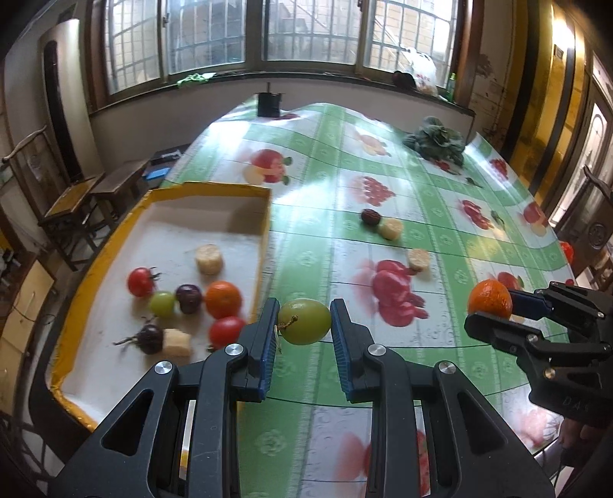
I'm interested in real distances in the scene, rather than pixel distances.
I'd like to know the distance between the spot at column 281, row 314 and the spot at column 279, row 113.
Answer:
It comes to 516 millimeters.
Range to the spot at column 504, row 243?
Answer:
It's 311 millimeters away.
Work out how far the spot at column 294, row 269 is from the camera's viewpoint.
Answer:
It's roughly 255 millimeters from the lens.
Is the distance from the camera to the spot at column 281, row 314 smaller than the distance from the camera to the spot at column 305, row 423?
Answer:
yep
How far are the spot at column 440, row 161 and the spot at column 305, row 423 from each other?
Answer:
approx 636 millimeters
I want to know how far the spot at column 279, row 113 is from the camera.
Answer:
The spot at column 279, row 113 sits about 484 millimeters away.
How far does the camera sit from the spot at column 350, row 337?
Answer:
I'd say 88 millimeters.
